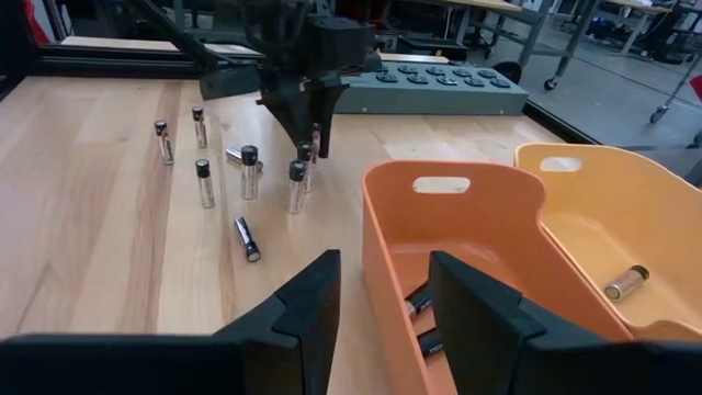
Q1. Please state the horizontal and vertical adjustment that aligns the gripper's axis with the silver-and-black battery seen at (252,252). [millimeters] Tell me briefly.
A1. It's 85 mm left and 74 mm down.

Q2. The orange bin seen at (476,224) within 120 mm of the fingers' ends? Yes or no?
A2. no

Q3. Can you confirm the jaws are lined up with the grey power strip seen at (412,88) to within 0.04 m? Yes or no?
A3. no

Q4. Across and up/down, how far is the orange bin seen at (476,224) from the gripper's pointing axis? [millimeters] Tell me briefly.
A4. You'd move 91 mm right and 66 mm down.

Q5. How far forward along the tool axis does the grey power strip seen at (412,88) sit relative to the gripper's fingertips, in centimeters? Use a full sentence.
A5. Along the tool axis, the grey power strip seen at (412,88) sits beyond the tool tip by 43.2 cm.

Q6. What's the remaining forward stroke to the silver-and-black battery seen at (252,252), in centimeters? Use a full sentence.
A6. The silver-and-black battery seen at (252,252) lies ahead of the gripper tips, along the gripper axis, by 13.6 cm.

